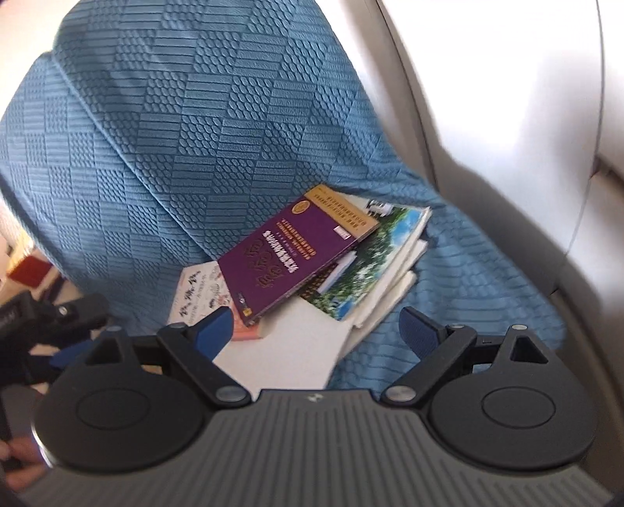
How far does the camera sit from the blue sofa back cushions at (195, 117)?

The camera is 332 mm from the blue sofa back cushions at (195, 117).

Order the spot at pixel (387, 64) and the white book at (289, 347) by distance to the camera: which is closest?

The white book at (289, 347).

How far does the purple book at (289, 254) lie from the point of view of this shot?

That's 370 mm.

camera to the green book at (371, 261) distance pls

Close to 316 mm.

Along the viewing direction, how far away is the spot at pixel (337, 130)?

It's roughly 377 mm from the lens.

